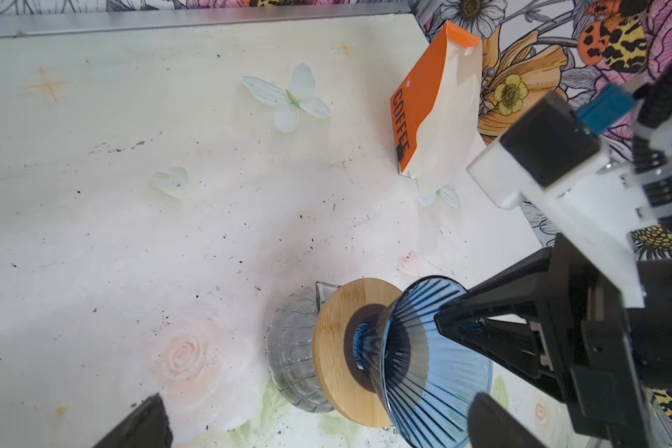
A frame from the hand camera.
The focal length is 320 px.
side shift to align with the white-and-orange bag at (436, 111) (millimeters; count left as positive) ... -150
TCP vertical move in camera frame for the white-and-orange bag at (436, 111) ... up
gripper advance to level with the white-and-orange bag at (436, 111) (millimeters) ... 355
